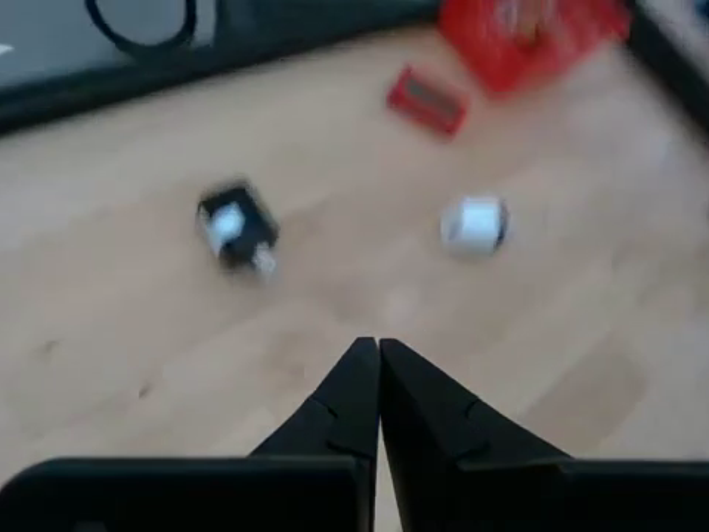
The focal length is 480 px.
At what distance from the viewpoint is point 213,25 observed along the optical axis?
1.081 feet

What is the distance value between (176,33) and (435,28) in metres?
0.227

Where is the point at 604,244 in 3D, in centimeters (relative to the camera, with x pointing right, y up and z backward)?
(20.1, 1.7, -39.3)

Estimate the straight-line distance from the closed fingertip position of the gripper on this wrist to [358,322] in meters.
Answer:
0.182

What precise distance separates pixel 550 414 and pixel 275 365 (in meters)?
0.181

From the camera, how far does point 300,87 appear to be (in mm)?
349

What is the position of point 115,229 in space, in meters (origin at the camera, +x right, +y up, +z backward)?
(-0.134, 0.020, -0.261)

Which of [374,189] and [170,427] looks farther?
[374,189]

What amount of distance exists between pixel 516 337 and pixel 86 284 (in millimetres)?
266

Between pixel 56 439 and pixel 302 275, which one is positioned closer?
pixel 56 439

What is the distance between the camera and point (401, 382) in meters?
0.084

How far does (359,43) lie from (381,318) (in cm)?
23.2

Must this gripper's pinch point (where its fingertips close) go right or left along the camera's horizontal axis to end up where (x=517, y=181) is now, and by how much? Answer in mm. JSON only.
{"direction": "right", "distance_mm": 125}

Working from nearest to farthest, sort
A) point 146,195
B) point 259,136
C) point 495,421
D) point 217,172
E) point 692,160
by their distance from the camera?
point 495,421, point 146,195, point 217,172, point 259,136, point 692,160

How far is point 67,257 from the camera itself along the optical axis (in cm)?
24.6

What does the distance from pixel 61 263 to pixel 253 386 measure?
0.120 m

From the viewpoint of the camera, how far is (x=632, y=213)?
421 mm

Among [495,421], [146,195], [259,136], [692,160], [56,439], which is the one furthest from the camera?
[692,160]

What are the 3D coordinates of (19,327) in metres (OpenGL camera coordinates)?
(-0.165, -0.030, -0.226)

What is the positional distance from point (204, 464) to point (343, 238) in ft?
0.909

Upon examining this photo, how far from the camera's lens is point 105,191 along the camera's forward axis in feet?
0.878

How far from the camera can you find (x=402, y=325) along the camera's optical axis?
301 mm

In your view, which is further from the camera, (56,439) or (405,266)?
(405,266)

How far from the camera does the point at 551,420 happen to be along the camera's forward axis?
31.0cm

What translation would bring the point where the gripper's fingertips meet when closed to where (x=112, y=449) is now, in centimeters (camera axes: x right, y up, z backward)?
(-12.0, -6.7, -11.0)

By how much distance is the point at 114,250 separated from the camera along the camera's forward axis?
25.7cm

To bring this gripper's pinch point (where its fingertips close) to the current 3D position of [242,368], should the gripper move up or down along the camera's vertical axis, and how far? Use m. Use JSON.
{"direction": "down", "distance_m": 0.035}
